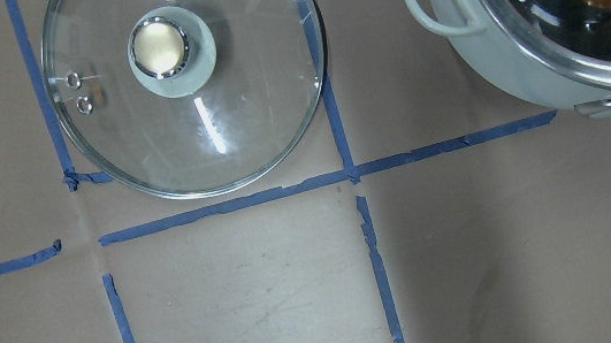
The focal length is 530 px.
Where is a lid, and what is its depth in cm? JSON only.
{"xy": [237, 97], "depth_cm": 45.9}
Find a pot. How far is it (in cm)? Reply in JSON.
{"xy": [468, 28], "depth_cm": 33.6}
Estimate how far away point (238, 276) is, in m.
0.48
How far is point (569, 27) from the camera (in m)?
0.40
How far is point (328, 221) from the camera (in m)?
0.47
